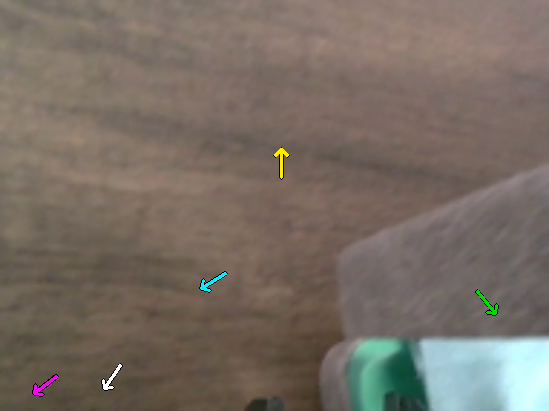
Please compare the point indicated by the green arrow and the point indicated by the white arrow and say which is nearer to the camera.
The point indicated by the green arrow
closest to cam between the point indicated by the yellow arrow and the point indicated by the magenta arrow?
The point indicated by the magenta arrow
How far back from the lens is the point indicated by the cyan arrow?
Around 111 mm
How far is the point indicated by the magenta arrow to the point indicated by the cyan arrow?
Around 36 mm
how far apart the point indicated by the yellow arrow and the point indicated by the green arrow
Around 85 mm
